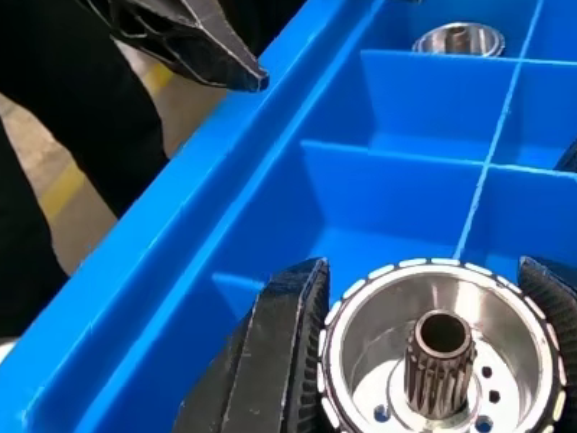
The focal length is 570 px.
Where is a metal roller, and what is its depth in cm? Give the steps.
Position in the image: (437, 386)
Opposite edges: (319, 391), (564, 391)
Span in pixels = 564 − 319 = 245 px
Actual span ≈ 3.3 cm
Depth = focal length × actual span ÷ span in pixels = 570 × 3.3 ÷ 245 = 7.7 cm
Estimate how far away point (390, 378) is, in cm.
8.4
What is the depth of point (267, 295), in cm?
8.3
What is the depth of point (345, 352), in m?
0.083
